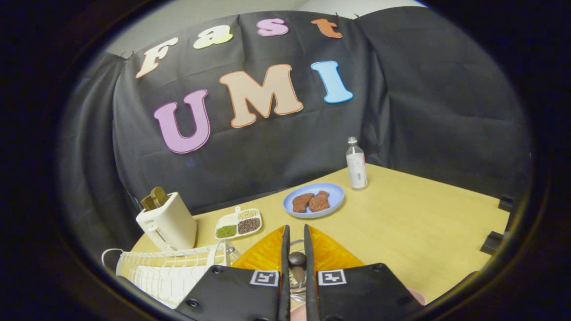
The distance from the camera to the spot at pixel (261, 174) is 81cm.
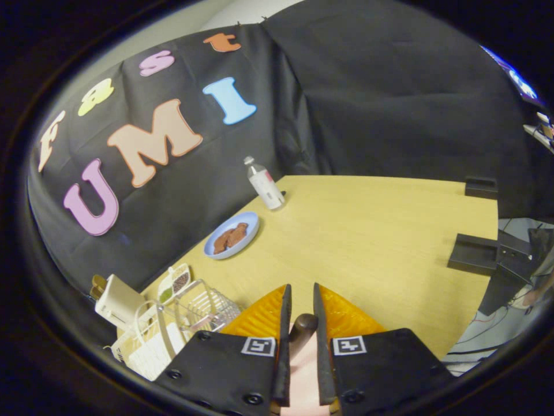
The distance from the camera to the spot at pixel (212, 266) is 51cm.
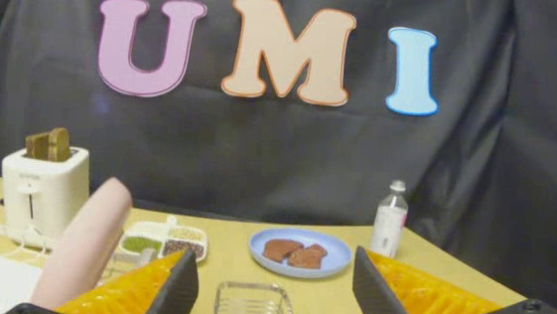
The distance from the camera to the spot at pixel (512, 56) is 107cm.
